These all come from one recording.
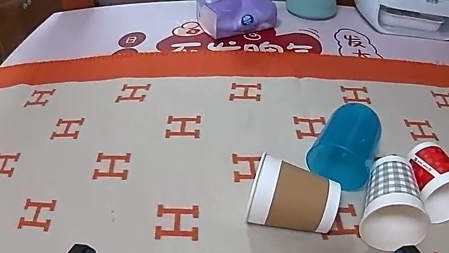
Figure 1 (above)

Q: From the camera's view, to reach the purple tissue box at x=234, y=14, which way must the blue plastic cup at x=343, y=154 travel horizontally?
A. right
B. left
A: B
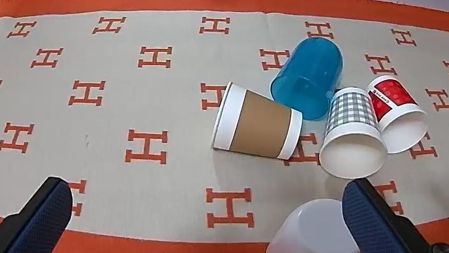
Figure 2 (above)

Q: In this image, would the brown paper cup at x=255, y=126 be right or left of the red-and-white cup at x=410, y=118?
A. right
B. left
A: B
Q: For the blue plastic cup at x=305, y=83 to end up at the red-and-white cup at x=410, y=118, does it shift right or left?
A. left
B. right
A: B
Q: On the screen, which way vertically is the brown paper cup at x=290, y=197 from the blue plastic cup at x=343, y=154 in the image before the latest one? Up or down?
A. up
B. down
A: B
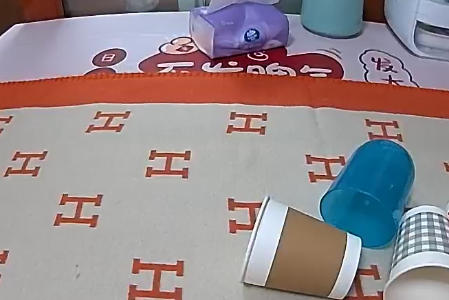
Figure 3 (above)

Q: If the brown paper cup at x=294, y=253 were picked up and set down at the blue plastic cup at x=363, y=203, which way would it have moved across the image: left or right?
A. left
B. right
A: B
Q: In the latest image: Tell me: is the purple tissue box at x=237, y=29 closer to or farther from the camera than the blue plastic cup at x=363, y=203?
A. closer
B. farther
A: B
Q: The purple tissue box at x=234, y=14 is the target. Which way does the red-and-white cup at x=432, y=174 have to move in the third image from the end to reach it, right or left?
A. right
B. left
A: B
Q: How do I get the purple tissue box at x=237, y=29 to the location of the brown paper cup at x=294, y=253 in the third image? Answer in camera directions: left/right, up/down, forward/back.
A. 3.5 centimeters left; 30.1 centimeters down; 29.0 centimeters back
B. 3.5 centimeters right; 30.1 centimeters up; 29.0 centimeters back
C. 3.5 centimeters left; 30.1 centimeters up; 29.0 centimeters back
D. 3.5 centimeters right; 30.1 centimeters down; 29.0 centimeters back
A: D
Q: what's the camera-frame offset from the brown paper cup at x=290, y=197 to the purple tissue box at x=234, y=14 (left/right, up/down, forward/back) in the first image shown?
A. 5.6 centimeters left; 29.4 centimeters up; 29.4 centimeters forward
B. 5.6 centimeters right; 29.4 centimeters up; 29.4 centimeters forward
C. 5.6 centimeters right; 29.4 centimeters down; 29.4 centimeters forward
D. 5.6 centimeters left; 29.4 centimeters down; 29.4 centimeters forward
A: A
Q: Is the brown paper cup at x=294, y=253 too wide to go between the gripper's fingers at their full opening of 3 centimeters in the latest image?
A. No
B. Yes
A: B
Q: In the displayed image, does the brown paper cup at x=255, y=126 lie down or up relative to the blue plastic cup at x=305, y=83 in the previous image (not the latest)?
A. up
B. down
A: B
